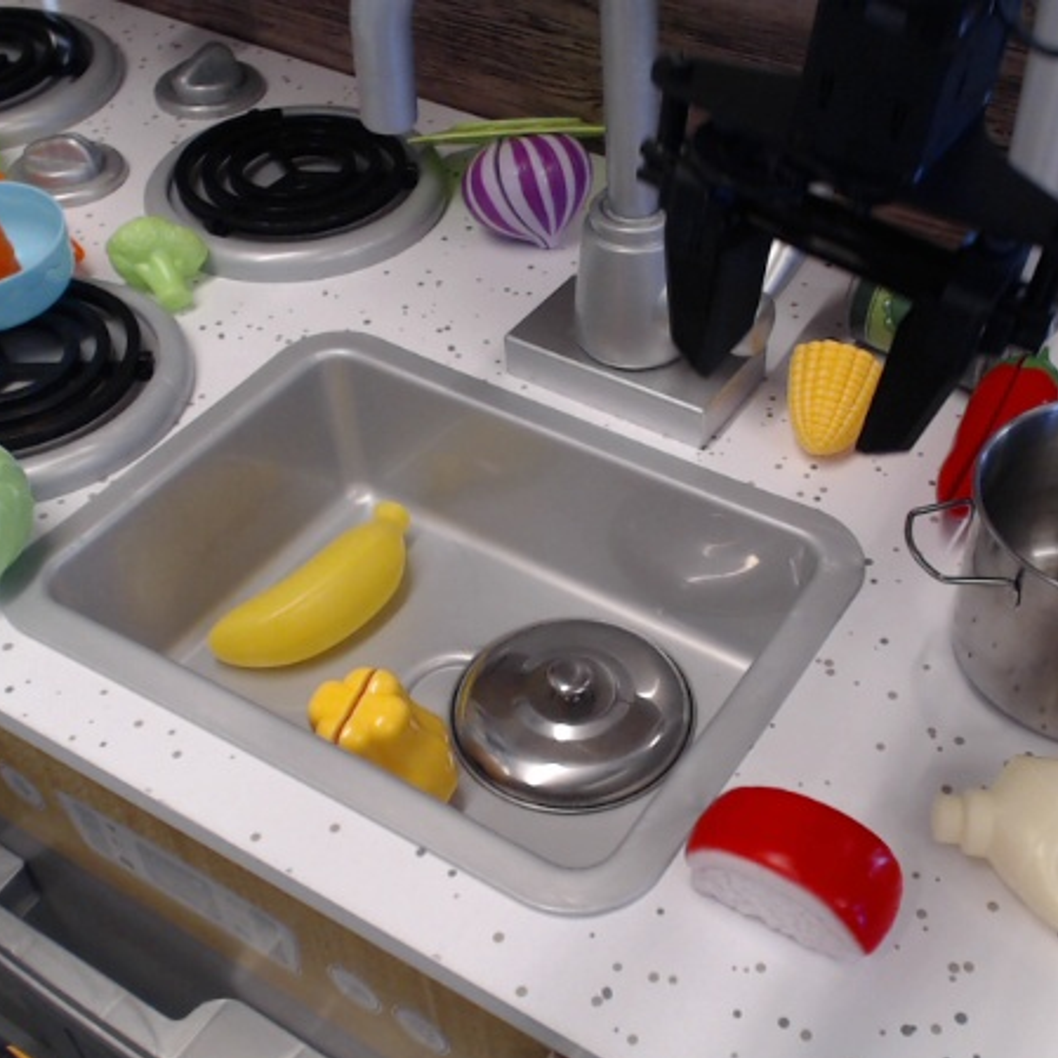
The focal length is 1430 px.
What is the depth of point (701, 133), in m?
0.318
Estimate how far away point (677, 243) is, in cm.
32.7
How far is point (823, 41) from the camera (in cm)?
28.1
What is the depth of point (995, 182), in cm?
30.0
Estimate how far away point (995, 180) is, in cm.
30.0
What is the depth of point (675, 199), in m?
0.320
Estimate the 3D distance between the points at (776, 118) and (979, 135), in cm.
4.5
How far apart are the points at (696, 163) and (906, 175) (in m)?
0.050
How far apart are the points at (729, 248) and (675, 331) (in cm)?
2.3
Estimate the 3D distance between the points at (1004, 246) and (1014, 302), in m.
0.012
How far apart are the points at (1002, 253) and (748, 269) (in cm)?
7.1
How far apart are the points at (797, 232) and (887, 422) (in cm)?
4.8
